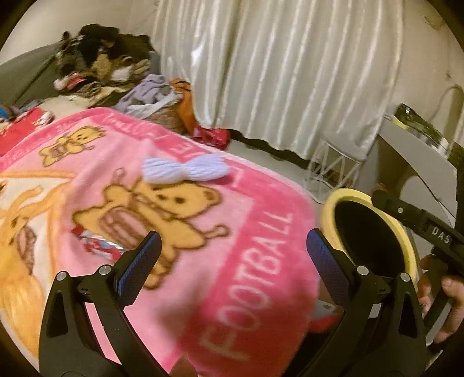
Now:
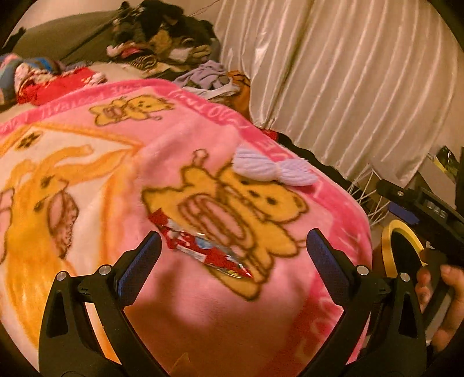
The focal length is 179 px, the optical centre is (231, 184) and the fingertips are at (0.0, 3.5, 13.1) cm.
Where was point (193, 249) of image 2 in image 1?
[101, 250]
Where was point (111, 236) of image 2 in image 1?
[54, 251]
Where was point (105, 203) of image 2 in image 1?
[48, 228]
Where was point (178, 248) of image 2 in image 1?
[93, 251]
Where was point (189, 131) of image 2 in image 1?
[112, 154]
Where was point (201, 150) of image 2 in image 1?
[119, 169]
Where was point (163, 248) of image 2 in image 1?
[82, 252]
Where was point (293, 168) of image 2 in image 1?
[203, 164]
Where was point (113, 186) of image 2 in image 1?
[52, 214]
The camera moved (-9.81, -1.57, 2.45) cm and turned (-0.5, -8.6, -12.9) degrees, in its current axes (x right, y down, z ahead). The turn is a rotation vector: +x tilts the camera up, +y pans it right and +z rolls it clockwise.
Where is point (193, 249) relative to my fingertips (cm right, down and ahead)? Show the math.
Match in image 1: (101, 250)
Lens distortion: too large to triangulate
Estimated depth ~ 14.3 cm
Right of the camera ~ -3.3 cm
Down from the camera ~ 5.5 cm
Offset = (right, down, depth) - fingertips = (-3.3, 5.5, 14.3) - (0.0, 3.5, 13.1) = (-3.3, 2.0, 1.2) cm
Would closing now pinch that exact spot? no
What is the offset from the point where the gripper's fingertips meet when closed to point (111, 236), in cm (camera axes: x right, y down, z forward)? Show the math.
Match in image 1: (54, 251)
Lens distortion: too large to triangulate
Estimated depth ~ 13.0 cm
Right of the camera ~ -10.9 cm
Down from the camera ~ 4.7 cm
Offset = (right, down, depth) - fingertips = (-10.9, 4.7, 13.0) - (0.0, 3.5, 13.1) = (-10.9, 1.2, -0.1) cm
Would closing now pinch that exact spot? no
